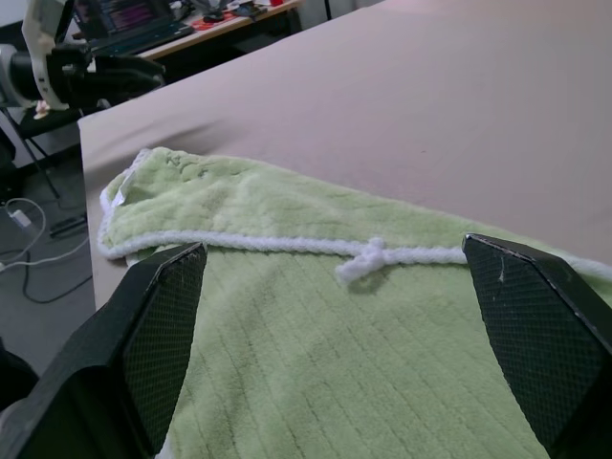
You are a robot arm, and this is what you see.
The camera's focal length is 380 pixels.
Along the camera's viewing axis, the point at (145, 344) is 0.06m out.
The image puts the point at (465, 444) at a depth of 0.13m.
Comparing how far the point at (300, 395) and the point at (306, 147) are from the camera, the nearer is the point at (300, 395).
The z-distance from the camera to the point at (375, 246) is 0.22m.
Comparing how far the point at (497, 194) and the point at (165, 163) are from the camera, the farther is the point at (165, 163).
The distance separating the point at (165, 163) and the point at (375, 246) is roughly 0.23m.
